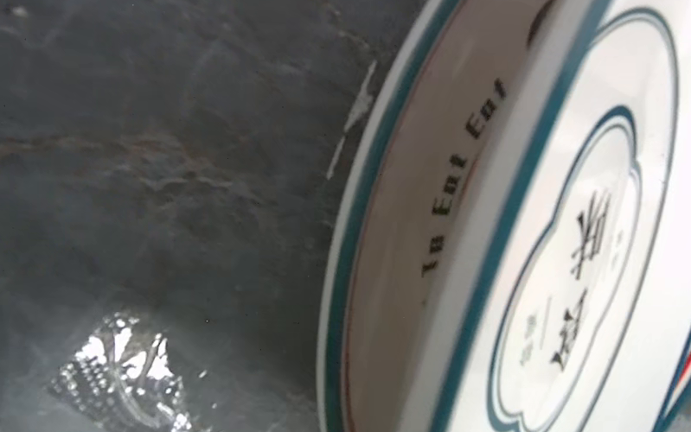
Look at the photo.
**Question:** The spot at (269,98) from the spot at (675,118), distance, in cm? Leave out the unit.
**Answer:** 12

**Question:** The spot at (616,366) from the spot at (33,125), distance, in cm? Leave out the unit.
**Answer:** 17

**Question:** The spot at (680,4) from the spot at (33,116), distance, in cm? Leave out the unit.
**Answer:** 14

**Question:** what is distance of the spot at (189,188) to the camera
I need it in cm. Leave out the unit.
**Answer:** 11

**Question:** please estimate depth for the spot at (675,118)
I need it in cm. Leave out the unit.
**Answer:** 16

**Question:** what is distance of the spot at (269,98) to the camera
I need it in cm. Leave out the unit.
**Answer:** 11

